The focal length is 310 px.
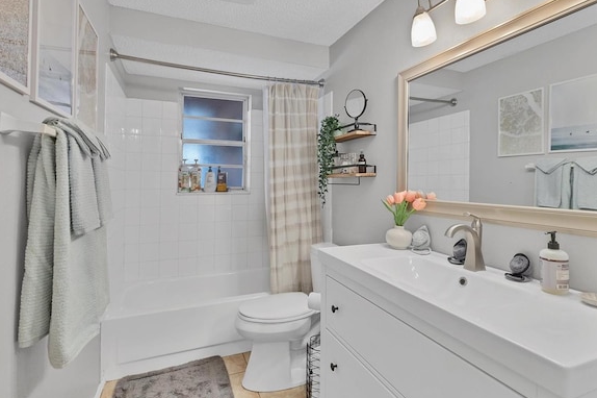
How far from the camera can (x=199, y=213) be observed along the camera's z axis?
2.92m

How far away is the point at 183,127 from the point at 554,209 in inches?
114

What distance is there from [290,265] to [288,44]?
1762mm

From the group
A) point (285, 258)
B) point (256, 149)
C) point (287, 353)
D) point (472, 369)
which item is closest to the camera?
point (472, 369)

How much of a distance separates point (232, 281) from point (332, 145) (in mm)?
1643

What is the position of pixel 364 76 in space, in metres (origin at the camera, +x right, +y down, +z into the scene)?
(0.45, -0.84, 2.09)

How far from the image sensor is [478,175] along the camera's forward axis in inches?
51.4

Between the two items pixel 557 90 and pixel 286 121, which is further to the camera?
pixel 286 121

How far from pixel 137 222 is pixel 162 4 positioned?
1.73 metres

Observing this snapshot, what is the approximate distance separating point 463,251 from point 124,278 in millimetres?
2621

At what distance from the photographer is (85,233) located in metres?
1.11

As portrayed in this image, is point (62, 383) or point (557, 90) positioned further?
point (62, 383)

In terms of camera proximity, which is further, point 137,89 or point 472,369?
point 137,89

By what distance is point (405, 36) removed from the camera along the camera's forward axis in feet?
5.66

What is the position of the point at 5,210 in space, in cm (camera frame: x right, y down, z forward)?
(-78, 3, 83)

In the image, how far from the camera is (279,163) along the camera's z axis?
2536mm

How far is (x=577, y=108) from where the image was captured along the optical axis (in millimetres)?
978

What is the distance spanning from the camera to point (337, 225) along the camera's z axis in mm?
2457

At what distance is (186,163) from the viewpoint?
118 inches

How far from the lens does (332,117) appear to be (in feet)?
7.86

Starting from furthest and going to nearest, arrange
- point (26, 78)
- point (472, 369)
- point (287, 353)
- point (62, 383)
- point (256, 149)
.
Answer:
point (256, 149) → point (287, 353) → point (62, 383) → point (26, 78) → point (472, 369)

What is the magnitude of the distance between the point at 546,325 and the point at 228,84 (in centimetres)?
291

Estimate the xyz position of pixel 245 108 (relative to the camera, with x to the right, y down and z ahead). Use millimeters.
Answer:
(-535, -920, 3148)
